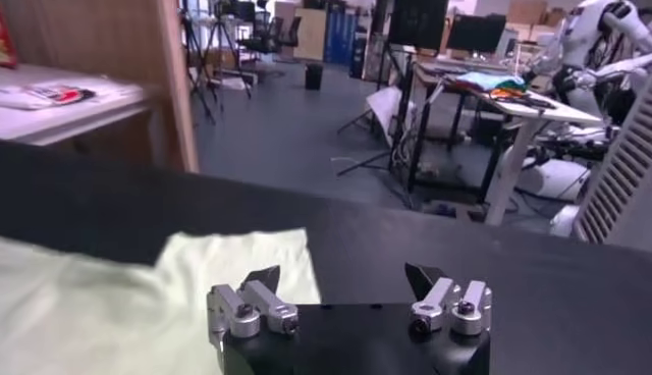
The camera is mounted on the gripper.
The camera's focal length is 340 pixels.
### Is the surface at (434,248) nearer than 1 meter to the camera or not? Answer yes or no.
yes

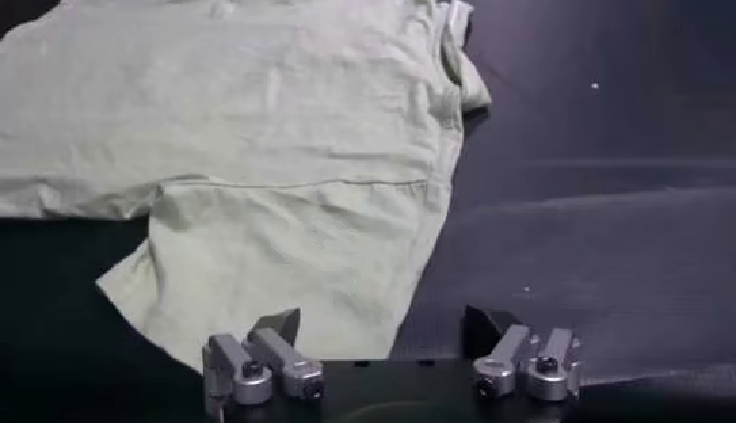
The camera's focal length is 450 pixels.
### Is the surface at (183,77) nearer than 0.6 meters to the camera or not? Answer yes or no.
yes

